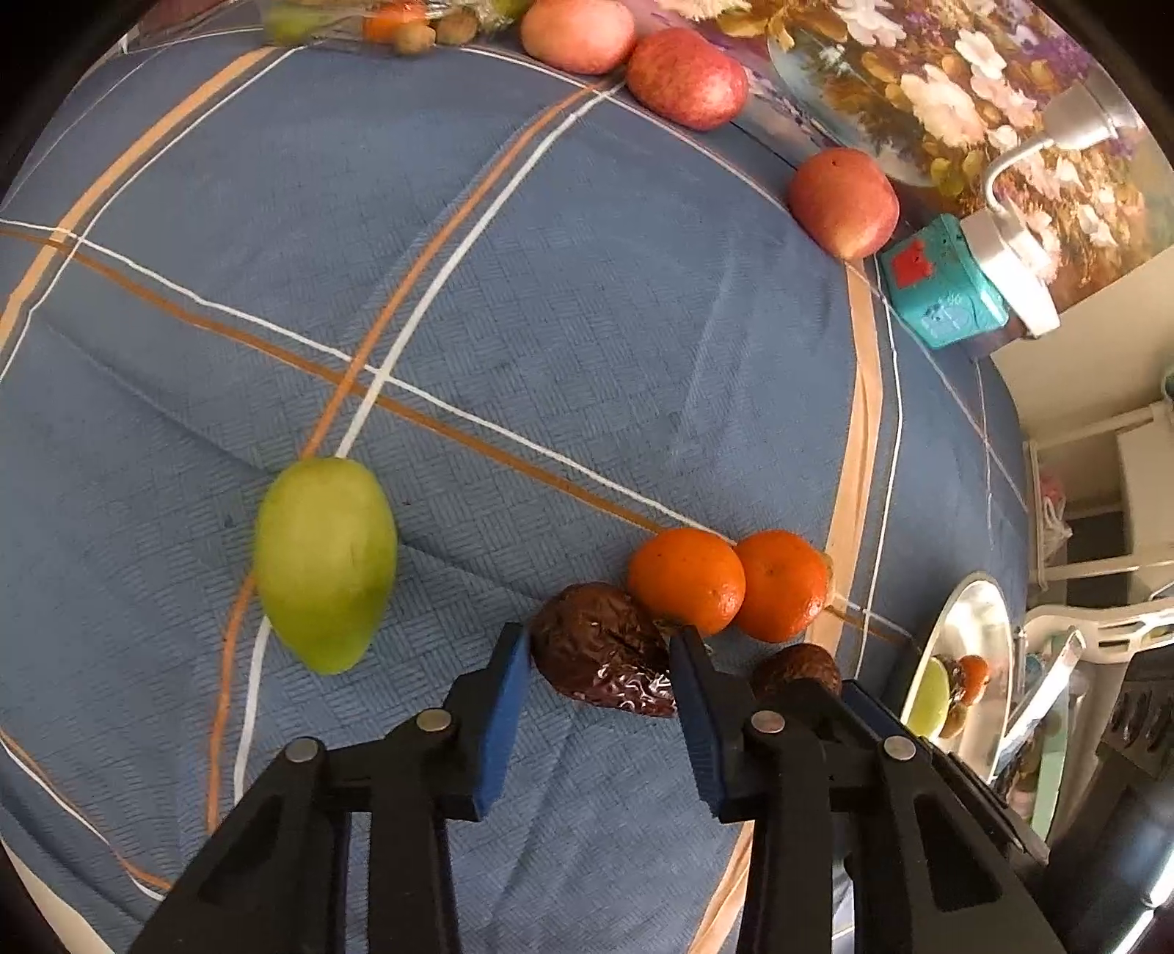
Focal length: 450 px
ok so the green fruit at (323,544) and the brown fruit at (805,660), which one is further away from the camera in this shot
brown fruit

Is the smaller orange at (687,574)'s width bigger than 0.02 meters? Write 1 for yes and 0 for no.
1

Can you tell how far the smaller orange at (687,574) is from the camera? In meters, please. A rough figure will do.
0.12

